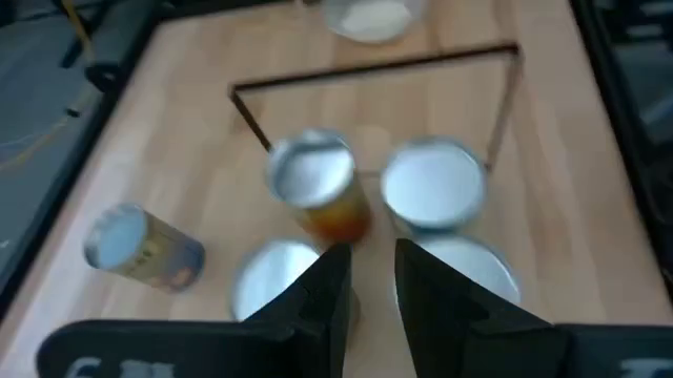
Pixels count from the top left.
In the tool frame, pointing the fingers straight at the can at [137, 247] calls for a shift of 0.195 m left and 0.097 m down.
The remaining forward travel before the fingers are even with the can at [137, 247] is 0.175 m.
